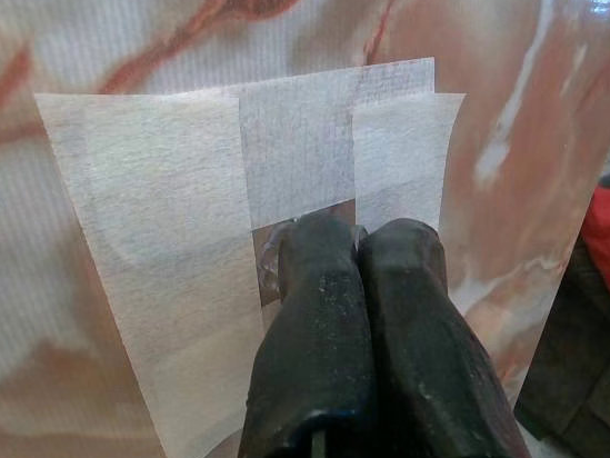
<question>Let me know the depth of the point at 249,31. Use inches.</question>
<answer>3.7 inches</answer>
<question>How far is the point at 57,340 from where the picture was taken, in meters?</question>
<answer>0.095 meters</answer>
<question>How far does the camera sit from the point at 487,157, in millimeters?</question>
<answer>158 millimeters</answer>
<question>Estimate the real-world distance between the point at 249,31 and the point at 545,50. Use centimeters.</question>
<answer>11.2 centimeters</answer>
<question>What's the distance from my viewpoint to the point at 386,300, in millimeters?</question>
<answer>69 millimeters</answer>
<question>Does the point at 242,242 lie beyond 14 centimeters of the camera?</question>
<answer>nope</answer>
